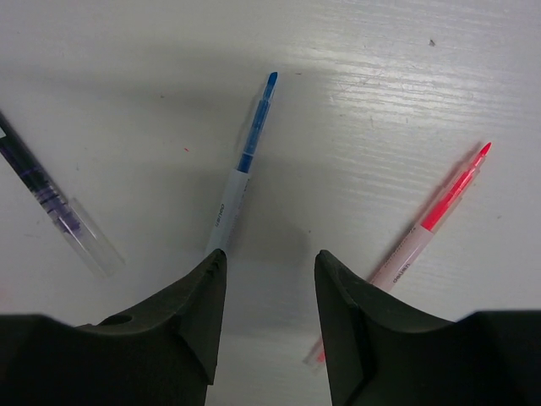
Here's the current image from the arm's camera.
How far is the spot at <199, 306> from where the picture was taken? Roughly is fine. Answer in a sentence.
The spot at <199, 306> has a depth from the camera of 9 centimeters.
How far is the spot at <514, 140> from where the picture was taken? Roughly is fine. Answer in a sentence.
The spot at <514, 140> has a depth from the camera of 14 centimeters.
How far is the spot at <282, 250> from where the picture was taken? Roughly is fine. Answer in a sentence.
The spot at <282, 250> has a depth from the camera of 17 centimeters.
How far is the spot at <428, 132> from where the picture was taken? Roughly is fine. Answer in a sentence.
The spot at <428, 132> has a depth from the camera of 15 centimeters.
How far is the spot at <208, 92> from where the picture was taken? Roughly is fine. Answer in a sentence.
The spot at <208, 92> has a depth from the camera of 15 centimeters.
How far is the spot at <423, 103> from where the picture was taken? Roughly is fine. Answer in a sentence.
The spot at <423, 103> has a depth from the camera of 14 centimeters.
